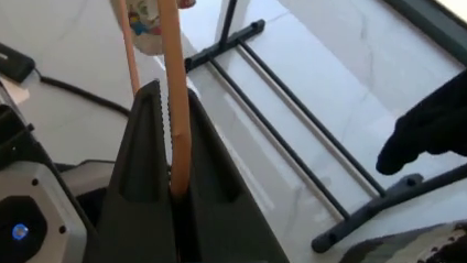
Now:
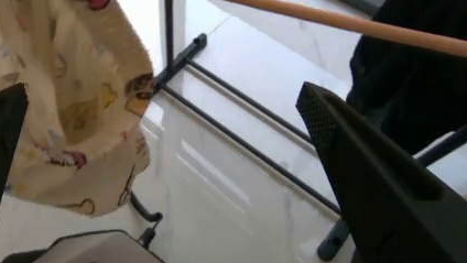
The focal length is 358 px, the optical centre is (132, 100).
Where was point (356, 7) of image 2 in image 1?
[423, 30]
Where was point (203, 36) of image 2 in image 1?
[261, 22]
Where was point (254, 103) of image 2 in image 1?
[293, 97]
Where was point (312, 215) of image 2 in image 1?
[318, 211]
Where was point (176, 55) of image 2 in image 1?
[231, 33]
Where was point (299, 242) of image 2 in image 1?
[297, 232]
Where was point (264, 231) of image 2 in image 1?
[268, 211]
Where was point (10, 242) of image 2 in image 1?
hidden
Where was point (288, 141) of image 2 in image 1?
[314, 139]
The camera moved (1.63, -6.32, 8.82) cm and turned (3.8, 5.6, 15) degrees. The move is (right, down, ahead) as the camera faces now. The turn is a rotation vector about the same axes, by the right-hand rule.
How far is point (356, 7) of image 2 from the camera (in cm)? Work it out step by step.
Match in image 1: (423, 30)
Lens distortion: too large to triangulate
Depth by eye ≈ 113.9 cm
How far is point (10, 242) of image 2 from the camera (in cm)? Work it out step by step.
Match in image 1: hidden, so can't triangulate
Depth by eye ≈ 102.9 cm
